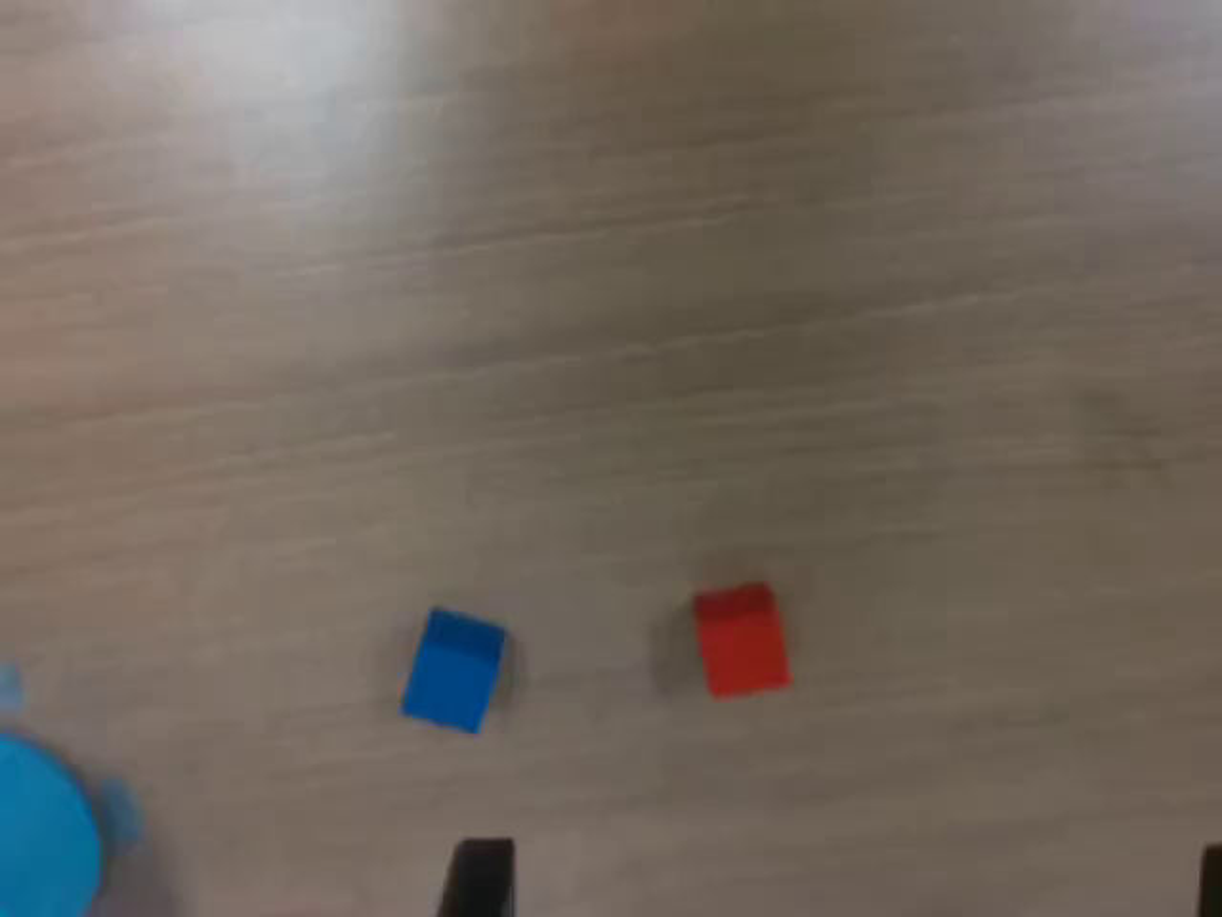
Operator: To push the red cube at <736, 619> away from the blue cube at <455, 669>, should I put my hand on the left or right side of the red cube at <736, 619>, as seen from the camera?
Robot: left
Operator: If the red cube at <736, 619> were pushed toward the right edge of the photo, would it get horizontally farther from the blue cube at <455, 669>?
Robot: yes
